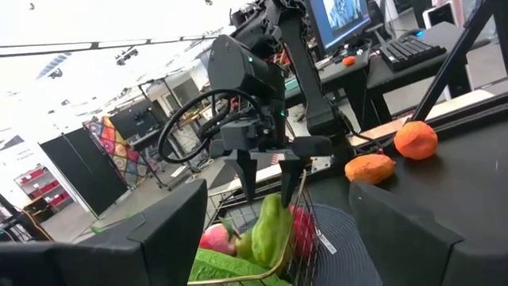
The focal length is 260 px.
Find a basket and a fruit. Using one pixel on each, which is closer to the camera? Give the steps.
Basket: pixel (230, 209), depth ≈ 70.8 cm
Fruit: pixel (415, 140), depth ≈ 48.7 cm
Comparison: 48.7 < 70.8
Closer to the camera: fruit
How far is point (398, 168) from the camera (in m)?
0.52
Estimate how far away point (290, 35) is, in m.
0.57
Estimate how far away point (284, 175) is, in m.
0.36
